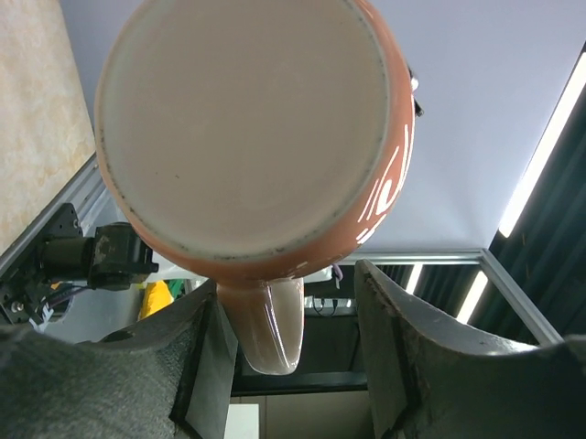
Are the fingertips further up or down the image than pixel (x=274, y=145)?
Down
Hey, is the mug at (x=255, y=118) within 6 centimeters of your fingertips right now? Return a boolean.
False
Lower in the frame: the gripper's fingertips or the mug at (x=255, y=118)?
The gripper's fingertips
